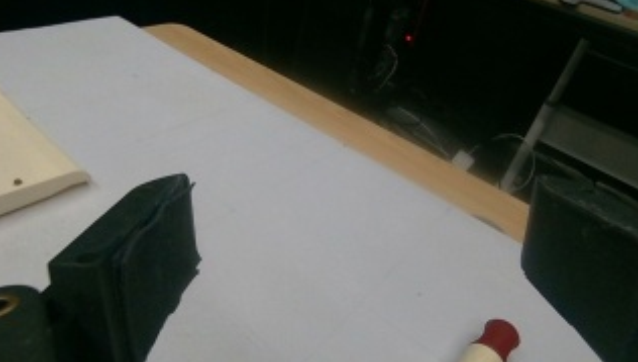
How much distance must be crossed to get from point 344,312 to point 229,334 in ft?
0.24

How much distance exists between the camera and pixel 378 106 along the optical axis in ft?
6.47

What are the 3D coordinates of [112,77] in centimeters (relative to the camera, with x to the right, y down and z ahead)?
(-21.7, -10.8, 46.3)

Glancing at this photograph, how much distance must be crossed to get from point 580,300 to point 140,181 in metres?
0.33

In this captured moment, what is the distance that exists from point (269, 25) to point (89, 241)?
154.2cm

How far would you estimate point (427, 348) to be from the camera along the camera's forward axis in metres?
0.27

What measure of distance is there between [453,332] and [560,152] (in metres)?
1.45

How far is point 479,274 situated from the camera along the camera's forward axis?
0.33 metres

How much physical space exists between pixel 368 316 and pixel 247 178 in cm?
15.6

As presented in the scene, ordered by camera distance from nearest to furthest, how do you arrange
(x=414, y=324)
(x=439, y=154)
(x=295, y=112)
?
(x=414, y=324) → (x=295, y=112) → (x=439, y=154)

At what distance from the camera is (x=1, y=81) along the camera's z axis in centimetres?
42.0

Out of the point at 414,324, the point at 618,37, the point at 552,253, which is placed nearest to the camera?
the point at 552,253

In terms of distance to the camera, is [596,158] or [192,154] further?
[596,158]

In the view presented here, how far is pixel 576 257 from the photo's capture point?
0.264 ft

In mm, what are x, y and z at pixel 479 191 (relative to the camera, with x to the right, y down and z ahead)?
(166, 10, 450)

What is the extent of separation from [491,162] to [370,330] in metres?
1.56

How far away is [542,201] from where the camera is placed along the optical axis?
9.0cm

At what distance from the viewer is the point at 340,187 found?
383 millimetres

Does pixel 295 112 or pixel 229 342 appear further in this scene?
pixel 295 112

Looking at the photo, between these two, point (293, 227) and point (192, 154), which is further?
point (192, 154)

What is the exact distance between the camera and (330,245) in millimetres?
324

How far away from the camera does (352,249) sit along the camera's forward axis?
1.063 feet

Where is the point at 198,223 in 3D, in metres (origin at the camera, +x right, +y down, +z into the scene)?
(-0.087, 0.031, 0.318)
